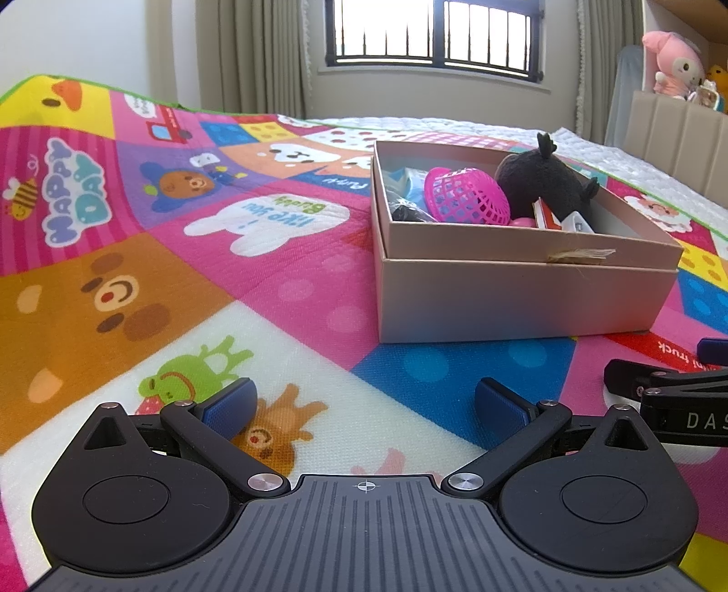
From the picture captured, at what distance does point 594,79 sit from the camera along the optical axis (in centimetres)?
145.2

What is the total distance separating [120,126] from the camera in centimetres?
35.8

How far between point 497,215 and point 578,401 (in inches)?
5.36

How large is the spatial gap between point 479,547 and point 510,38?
2.477m

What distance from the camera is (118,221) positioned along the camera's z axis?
310 mm

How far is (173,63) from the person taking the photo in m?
1.001

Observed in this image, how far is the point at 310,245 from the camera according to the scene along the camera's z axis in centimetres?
26.9

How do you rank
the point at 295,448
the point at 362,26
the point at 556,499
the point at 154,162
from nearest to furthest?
the point at 556,499, the point at 295,448, the point at 154,162, the point at 362,26

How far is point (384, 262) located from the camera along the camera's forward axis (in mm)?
149

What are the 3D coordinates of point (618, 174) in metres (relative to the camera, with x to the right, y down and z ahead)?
(0.624, -0.300, 0.615)

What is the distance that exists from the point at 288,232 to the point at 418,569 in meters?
0.279

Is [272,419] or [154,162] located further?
[154,162]

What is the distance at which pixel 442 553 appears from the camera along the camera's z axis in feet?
0.135

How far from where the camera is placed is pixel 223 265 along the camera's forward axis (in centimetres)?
24.8

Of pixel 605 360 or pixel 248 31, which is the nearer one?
pixel 605 360

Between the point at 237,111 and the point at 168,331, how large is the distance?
2.055 metres

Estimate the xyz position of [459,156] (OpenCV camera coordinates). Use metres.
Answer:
(0.091, -0.133, 0.292)

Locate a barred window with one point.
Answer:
[432, 37]
